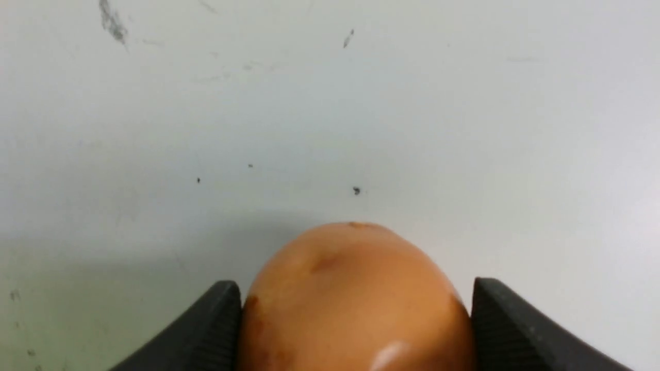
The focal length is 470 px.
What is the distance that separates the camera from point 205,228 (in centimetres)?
17.0

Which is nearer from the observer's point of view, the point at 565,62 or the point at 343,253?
the point at 343,253

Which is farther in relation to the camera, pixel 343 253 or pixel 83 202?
pixel 83 202

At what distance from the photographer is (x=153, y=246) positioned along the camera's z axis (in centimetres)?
17.2

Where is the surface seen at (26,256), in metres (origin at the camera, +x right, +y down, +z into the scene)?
(-0.116, 0.025, 0.179)

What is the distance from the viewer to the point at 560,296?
0.159 m

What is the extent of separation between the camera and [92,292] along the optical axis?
176 mm

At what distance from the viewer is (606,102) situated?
6.13 inches

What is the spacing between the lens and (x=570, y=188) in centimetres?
15.8

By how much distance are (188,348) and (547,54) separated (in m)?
0.142

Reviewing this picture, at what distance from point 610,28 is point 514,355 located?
12.5 centimetres

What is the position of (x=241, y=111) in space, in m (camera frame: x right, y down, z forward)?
(-0.032, -0.028, 0.167)

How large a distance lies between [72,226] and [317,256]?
0.376ft

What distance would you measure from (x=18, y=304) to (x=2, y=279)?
0.012 meters

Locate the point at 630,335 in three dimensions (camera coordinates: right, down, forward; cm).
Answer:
(10.2, 4.9, 15.9)

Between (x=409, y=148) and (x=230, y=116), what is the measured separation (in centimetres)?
6.5

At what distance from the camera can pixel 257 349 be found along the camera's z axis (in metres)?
0.104

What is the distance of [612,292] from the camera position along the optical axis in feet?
0.522

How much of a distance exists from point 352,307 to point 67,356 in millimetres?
137

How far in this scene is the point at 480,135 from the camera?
0.160m
